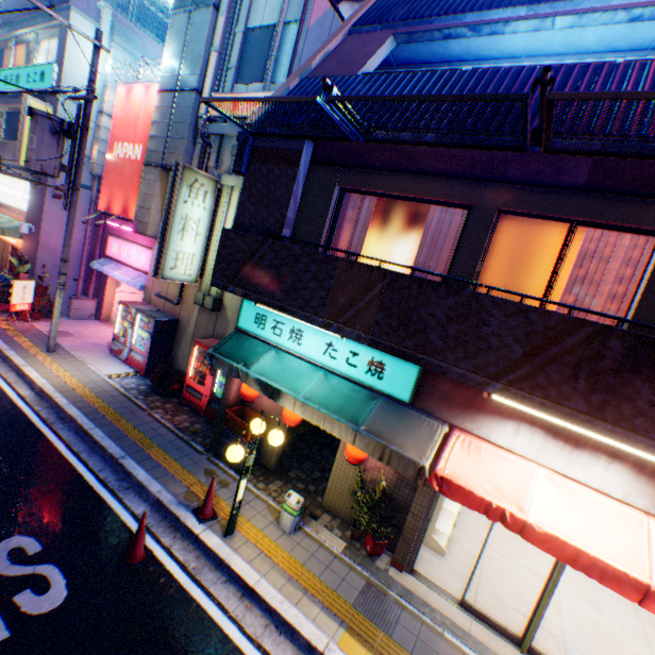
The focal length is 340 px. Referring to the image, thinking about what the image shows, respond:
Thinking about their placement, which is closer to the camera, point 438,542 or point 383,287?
point 383,287

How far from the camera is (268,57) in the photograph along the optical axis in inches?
399

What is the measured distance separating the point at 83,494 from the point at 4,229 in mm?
13385

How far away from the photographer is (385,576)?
634 centimetres

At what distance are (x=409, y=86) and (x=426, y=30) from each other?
2277 millimetres

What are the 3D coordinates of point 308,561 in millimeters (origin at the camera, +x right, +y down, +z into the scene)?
(-340, 4281, 6221)

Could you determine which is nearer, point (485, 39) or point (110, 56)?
point (485, 39)

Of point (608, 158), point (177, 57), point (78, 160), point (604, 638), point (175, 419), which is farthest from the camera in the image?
point (177, 57)

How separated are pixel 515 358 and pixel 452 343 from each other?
0.77 metres

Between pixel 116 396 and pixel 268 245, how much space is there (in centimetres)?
714

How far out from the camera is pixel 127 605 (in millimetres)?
4892

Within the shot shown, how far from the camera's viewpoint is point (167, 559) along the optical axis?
5.73m

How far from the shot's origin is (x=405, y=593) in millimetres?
6113

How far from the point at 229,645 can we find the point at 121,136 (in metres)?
16.4

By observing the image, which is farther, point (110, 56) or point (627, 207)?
point (110, 56)

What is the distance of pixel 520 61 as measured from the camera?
697 centimetres

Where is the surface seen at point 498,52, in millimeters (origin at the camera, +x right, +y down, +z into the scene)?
(3574, -5754, 7131)

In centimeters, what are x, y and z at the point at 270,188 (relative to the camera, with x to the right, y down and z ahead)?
(-108, -264, 645)

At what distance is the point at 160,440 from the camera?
27.7ft

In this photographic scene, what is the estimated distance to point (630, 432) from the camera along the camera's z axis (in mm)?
3782

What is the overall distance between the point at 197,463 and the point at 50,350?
7.50m

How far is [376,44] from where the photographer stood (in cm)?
718

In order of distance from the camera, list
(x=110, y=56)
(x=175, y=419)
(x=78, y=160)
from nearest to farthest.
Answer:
(x=175, y=419), (x=78, y=160), (x=110, y=56)
